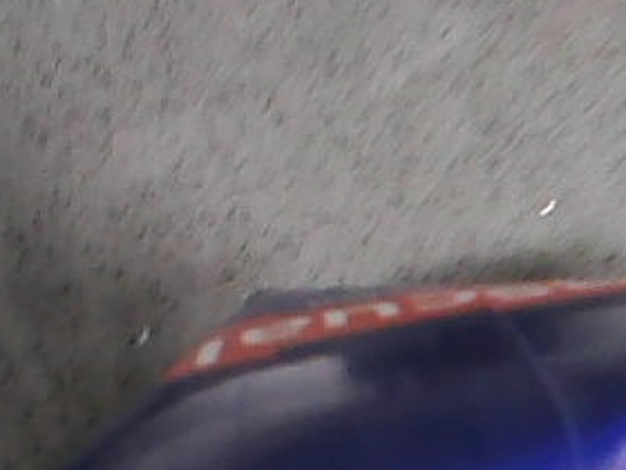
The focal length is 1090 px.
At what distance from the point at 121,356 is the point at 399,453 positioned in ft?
1.037

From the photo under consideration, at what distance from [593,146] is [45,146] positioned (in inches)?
8.05

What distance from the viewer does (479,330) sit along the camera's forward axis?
0.264 ft

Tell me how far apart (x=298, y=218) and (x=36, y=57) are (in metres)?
0.108

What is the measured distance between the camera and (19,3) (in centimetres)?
41.5

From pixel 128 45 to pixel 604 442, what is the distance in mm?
367

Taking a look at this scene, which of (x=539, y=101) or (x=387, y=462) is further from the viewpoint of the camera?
(x=539, y=101)

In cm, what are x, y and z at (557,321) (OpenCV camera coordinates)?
(1.9, 0.7, 8.2)

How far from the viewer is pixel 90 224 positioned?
390 mm

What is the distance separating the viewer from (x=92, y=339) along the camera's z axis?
376 millimetres

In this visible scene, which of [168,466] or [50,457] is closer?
[168,466]

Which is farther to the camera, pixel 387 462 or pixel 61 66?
pixel 61 66

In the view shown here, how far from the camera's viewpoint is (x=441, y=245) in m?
0.403

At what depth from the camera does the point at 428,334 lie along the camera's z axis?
3.17 inches

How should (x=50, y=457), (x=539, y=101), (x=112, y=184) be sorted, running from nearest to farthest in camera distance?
(x=50, y=457), (x=112, y=184), (x=539, y=101)

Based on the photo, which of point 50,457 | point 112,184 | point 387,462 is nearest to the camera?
point 387,462

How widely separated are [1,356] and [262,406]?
12.38 inches

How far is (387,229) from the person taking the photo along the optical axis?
403 mm

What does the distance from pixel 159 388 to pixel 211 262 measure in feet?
1.027

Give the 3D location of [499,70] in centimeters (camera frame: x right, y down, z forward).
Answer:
(7.4, -6.5, 43.3)

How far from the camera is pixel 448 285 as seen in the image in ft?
1.306

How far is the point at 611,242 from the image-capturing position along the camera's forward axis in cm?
41.2

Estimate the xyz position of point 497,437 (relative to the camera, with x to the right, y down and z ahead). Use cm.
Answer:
(1.2, 1.3, 6.8)
